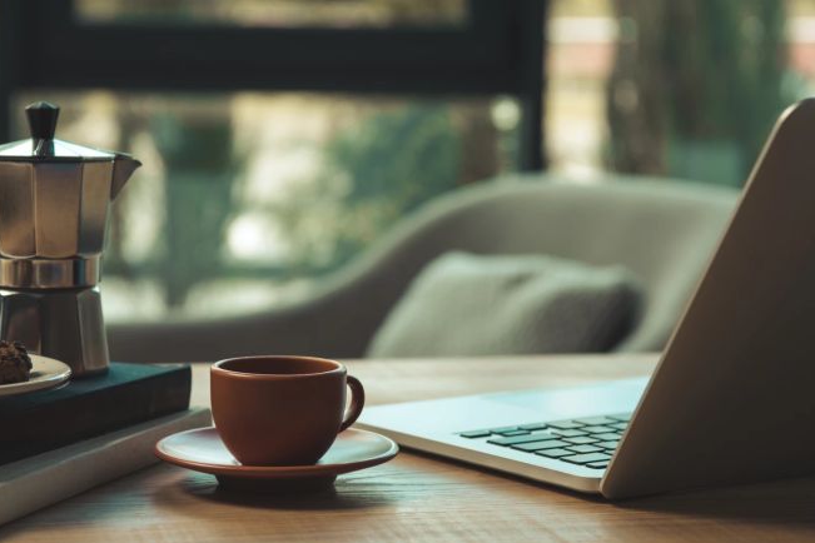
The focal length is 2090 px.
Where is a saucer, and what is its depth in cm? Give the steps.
Location: (274, 477)
Edges: (154, 452), (392, 457)
Apparent span = √((392 - 154)² + (457 - 452)²) = 238 px
Actual span ≈ 13.9 cm
Distance = focal length × actual span / apparent span = 2090 × 13.9 / 238 = 122.1 cm
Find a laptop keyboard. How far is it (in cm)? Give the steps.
Location: (562, 438)
Edges: (460, 434), (622, 437)
Apparent span = √((622 - 460)² + (437 - 434)²) = 162 px
Actual span ≈ 10.2 cm
Distance = focal length × actual span / apparent span = 2090 × 10.2 / 162 = 131.6 cm
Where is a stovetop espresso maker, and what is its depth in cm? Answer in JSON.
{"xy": [26, 234], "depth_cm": 129.1}
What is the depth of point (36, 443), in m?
1.197
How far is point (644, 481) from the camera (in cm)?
119.6
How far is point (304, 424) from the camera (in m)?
1.192
